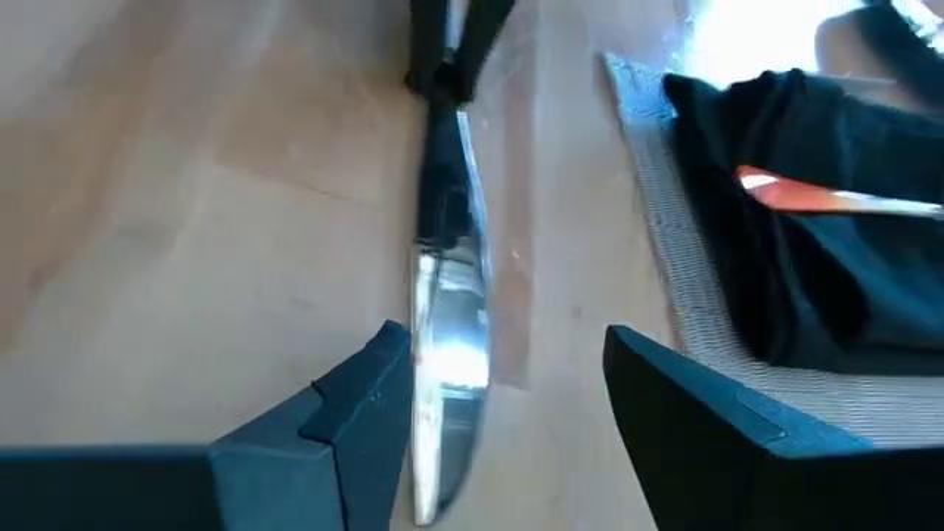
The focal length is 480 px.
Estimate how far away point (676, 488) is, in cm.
7.7
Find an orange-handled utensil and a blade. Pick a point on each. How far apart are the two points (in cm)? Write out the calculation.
Orange-handled utensil: pixel (791, 196), depth ≈ 17.0 cm
Blade: pixel (450, 266), depth ≈ 12.1 cm
Offset in the image plane ≈ 12.3 cm
Depth offset = 17.0 - 12.1 = 4.9 cm
Straight-line distance = √(offset in the image plane² + depth offset²) = √(12.3² + 4.9²) = 13.2 cm
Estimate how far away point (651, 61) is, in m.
0.202
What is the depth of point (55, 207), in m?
0.095
